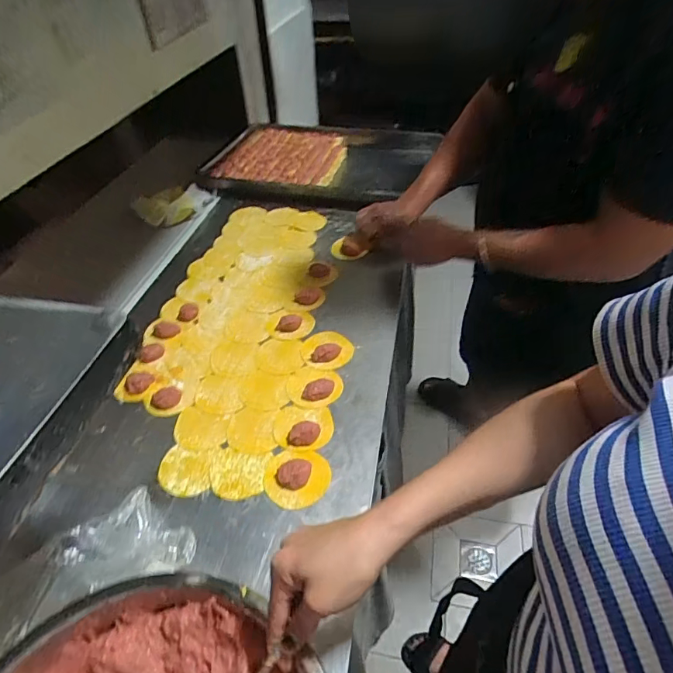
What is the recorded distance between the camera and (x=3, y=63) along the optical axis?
0.812 m

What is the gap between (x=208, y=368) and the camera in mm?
711

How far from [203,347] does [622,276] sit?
632mm

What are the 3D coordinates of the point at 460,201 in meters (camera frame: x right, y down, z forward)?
(0.252, -0.275, 0.931)

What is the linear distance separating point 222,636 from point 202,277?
65.5 cm

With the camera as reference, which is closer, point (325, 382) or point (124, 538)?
point (124, 538)

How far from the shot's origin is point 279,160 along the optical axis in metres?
1.210

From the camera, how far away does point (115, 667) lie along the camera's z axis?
360 millimetres

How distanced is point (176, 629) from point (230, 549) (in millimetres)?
145

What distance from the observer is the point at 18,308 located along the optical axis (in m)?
0.365

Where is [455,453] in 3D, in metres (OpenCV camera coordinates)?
(0.097, 0.096, 0.373)

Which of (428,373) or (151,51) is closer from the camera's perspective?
(151,51)

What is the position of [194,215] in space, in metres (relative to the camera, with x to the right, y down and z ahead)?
(-0.325, -0.277, 1.050)

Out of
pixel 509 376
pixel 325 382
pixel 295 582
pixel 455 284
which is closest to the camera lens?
pixel 295 582

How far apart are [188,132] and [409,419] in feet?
3.374

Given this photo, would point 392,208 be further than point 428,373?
No

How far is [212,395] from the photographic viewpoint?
67.6 cm

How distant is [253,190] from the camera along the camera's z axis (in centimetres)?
111.6

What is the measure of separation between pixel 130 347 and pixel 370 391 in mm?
382

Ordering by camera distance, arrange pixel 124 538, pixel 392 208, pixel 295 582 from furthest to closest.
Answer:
pixel 392 208 > pixel 124 538 > pixel 295 582

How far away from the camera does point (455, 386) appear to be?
5.081ft

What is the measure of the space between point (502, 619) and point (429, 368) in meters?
0.861

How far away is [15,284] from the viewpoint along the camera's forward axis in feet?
2.990
